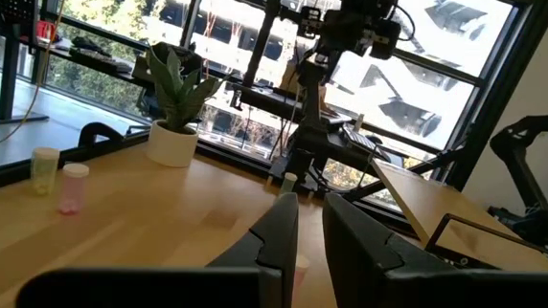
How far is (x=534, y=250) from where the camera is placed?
1.364ft

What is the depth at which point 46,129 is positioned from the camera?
2.822m

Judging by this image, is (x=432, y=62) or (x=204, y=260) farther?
(x=432, y=62)

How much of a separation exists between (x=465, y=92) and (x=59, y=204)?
1.894 m

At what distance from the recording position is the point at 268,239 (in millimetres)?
71

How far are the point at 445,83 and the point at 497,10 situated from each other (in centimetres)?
42.6

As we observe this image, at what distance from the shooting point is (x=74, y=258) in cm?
33.6

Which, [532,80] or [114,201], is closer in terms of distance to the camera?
[114,201]

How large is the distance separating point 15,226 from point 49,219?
0.033 metres

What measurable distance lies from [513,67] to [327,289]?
62.2 cm

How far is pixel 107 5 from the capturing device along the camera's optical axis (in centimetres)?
221.8

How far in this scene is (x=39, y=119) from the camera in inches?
117.22

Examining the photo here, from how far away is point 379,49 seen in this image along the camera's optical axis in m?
0.522

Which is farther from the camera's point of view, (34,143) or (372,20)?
(34,143)

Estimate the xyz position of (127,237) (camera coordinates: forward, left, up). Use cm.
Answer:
(39.9, 18.6, -10.7)

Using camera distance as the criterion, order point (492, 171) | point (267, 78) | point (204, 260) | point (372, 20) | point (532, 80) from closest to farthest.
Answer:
point (204, 260)
point (372, 20)
point (267, 78)
point (532, 80)
point (492, 171)

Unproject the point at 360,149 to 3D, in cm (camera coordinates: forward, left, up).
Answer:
(74.2, -20.9, 1.0)

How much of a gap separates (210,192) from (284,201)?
0.527 meters

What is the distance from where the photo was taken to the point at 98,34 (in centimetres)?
229.8

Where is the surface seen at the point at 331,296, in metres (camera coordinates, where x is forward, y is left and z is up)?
(0.417, -0.079, -0.194)

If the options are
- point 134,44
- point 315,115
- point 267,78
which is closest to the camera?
point 315,115

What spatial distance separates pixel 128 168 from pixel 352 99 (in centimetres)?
147.2

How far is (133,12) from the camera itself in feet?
7.159
